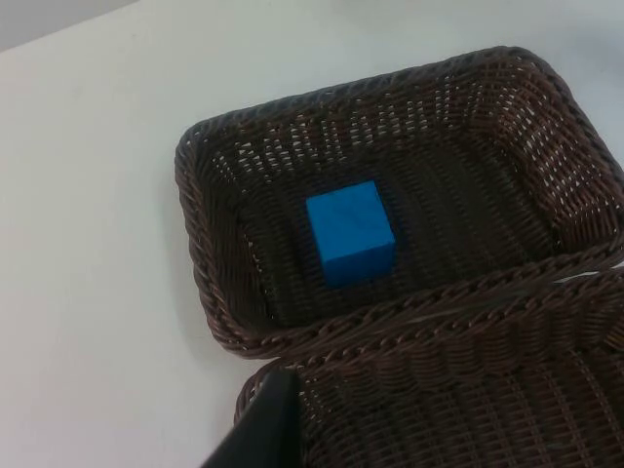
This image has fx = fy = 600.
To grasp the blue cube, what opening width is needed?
0.051 metres
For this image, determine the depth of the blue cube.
0.396 metres
